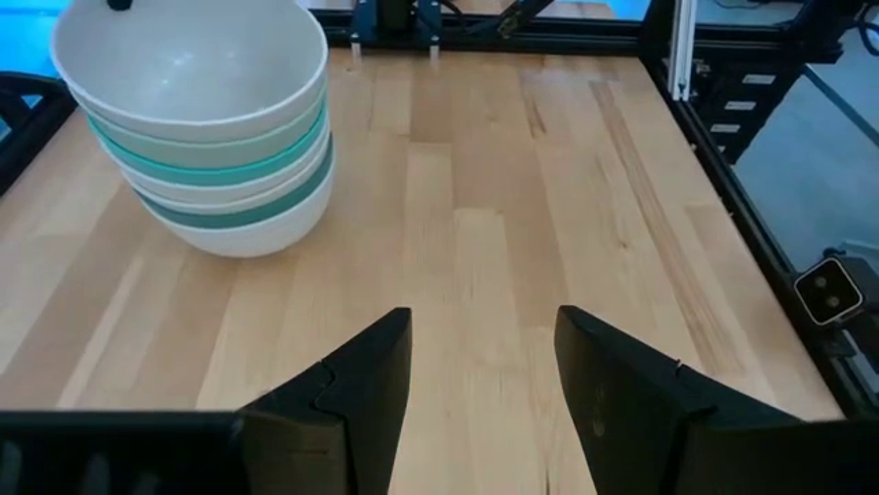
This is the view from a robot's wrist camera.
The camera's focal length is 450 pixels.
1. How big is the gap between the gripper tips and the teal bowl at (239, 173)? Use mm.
about 222mm
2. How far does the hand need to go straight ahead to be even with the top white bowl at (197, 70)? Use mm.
about 262mm
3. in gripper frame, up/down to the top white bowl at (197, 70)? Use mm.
70mm up
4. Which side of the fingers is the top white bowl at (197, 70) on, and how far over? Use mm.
197mm to the left
